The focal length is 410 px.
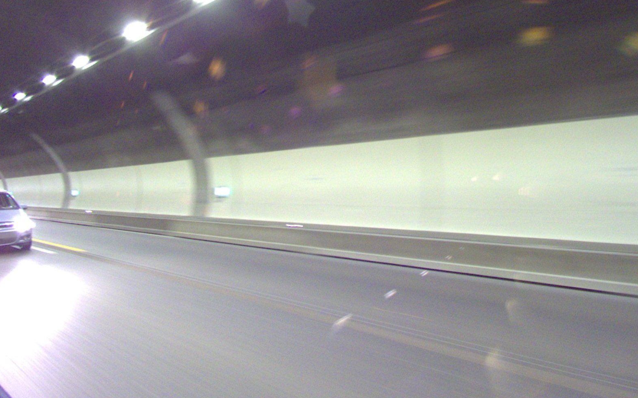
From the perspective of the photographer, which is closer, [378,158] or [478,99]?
[478,99]

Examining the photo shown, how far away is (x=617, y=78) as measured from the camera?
30.8 feet

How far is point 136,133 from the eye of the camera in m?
23.3

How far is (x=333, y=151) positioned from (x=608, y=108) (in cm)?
850

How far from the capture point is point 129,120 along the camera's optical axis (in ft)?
74.2

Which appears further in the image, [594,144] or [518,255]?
[594,144]

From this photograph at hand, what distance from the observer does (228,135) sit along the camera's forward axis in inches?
737

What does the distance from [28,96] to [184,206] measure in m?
13.1

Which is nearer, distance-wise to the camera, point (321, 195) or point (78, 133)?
point (321, 195)

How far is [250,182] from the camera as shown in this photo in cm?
1884

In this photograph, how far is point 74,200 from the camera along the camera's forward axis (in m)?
33.1

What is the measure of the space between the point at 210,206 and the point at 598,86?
55.2ft

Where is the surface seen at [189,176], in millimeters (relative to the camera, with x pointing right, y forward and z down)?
(-7095, 22123, -1214)

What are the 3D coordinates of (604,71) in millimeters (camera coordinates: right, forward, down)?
(6618, 9474, -2880)

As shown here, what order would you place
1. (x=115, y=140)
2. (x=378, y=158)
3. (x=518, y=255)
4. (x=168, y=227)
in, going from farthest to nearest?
(x=115, y=140) > (x=378, y=158) > (x=168, y=227) > (x=518, y=255)

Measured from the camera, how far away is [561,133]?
1058 cm

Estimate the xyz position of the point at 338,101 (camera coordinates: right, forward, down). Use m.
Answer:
(0.67, 14.16, -3.31)

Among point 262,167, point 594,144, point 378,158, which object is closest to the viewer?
point 594,144

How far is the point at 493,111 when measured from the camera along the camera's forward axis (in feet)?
37.3

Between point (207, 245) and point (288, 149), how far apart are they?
7056mm

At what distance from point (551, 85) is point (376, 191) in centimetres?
614

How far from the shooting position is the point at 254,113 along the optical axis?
16772 millimetres

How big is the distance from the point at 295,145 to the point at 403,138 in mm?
4833
